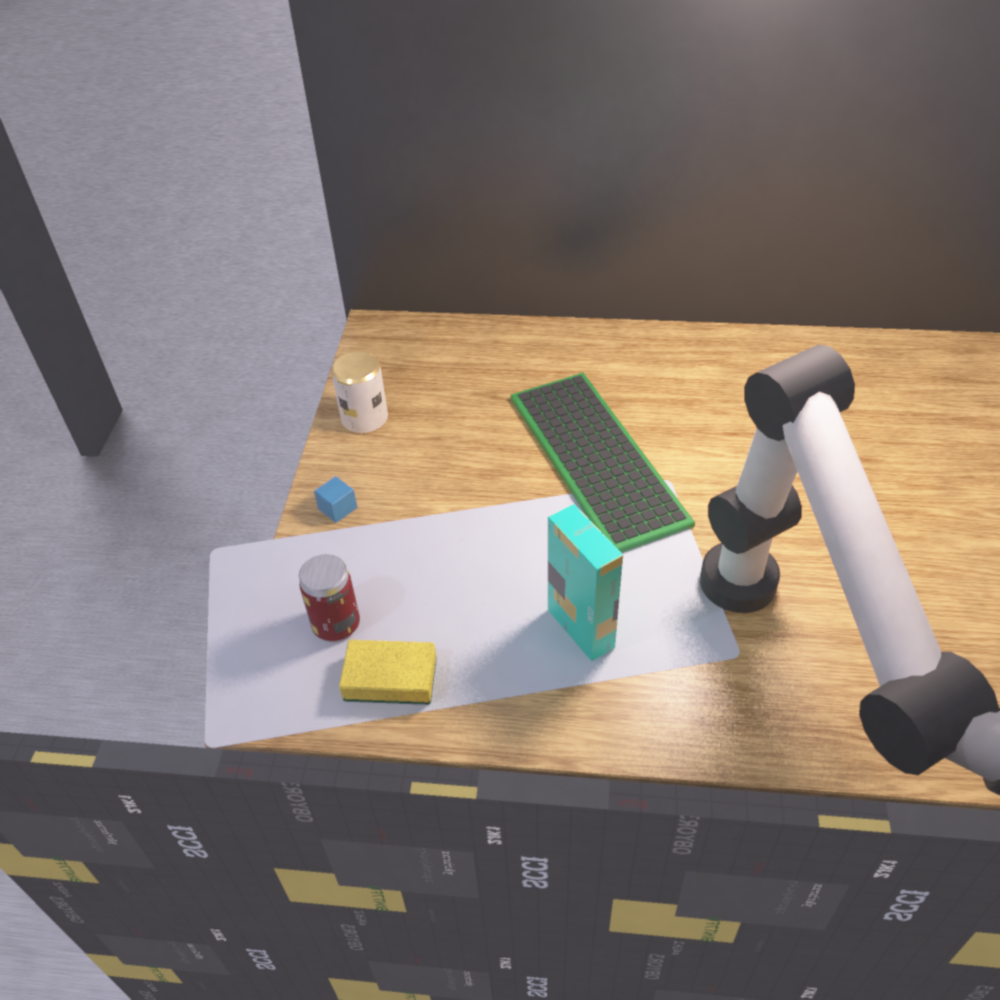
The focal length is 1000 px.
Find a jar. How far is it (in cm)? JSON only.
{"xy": [329, 597], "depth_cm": 123.4}
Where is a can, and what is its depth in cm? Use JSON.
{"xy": [359, 392], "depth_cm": 150.2}
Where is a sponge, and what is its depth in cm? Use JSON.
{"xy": [388, 672], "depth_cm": 122.8}
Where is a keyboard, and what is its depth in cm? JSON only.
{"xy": [601, 463], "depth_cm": 148.2}
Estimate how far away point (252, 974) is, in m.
0.956
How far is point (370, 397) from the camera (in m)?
1.517
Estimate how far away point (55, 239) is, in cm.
309.3
